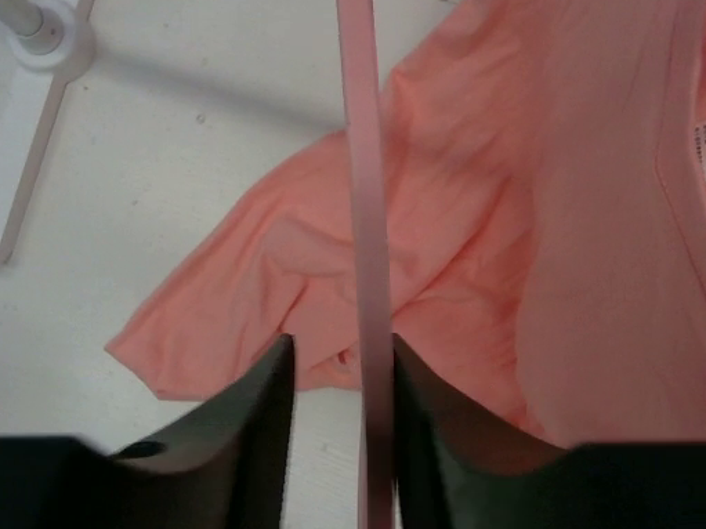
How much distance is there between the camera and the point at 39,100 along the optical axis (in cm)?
40.7

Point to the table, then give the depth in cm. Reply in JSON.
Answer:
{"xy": [210, 159], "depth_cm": 41.9}

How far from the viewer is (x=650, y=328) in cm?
19.1

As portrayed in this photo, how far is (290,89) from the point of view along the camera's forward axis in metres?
0.420

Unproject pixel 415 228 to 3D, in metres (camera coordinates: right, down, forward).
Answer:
(0.044, -0.025, 0.386)

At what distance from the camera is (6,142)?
407mm

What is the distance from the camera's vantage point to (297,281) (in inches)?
14.99

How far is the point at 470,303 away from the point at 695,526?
1.154ft

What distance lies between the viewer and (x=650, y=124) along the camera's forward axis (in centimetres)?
19.1

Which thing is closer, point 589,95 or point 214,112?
point 589,95

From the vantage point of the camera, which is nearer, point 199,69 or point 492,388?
point 492,388

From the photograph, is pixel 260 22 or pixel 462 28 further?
pixel 260 22

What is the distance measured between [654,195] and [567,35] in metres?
0.133

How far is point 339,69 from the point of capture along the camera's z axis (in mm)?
419

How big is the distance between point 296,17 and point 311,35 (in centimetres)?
1.9

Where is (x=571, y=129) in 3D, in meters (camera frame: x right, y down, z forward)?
(0.111, -0.069, 0.276)

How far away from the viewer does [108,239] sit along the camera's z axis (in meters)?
0.419

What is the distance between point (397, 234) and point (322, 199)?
0.194ft
